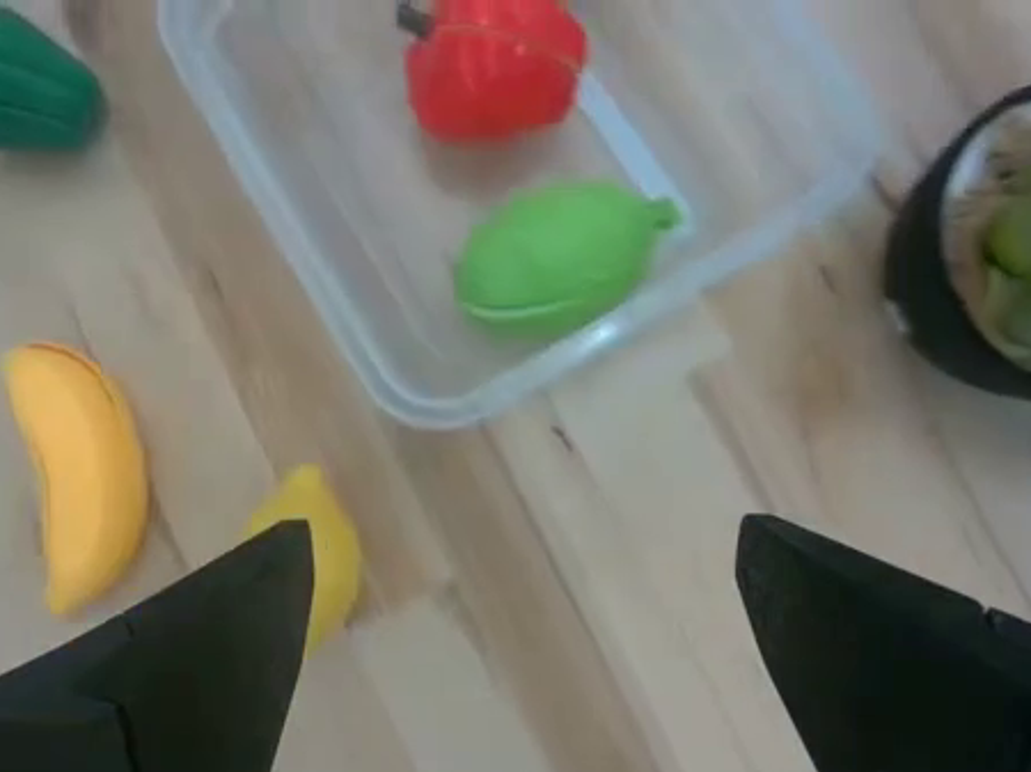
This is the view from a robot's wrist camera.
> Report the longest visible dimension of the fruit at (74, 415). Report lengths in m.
0.088m
